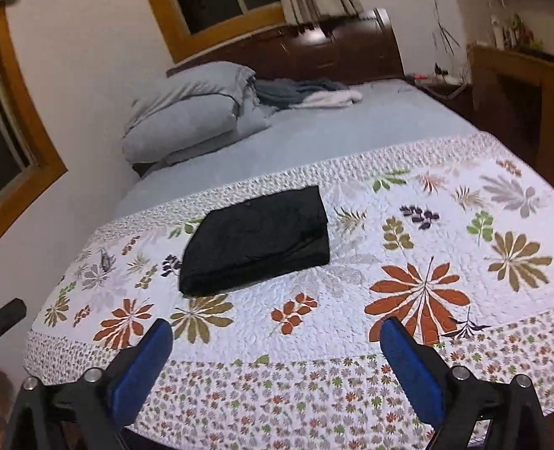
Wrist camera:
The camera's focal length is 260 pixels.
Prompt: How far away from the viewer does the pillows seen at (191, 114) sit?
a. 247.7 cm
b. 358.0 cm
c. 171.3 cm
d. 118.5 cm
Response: d

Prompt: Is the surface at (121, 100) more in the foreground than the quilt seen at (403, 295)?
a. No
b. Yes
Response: a

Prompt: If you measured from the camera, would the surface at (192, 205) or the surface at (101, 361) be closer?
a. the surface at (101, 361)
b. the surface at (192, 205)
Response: a

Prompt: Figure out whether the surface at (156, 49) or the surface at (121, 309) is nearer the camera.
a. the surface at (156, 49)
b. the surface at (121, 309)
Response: b

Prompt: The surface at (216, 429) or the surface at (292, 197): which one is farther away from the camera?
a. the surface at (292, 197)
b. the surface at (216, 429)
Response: a

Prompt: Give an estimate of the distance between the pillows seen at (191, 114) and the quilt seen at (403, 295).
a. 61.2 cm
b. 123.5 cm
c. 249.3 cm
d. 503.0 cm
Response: b

